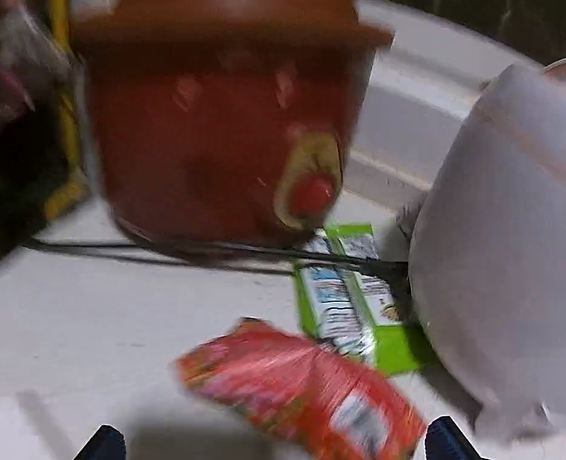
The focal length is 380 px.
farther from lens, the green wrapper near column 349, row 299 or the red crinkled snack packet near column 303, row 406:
green wrapper
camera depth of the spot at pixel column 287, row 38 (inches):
6.8
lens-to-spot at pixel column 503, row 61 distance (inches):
13.5
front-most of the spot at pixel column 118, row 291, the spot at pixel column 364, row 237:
spot at pixel column 118, row 291
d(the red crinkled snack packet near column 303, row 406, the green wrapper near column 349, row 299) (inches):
3.9
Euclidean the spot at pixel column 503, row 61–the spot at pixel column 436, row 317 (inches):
13.0
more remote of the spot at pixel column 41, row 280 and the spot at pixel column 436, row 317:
spot at pixel column 41, row 280
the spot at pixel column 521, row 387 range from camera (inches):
5.8
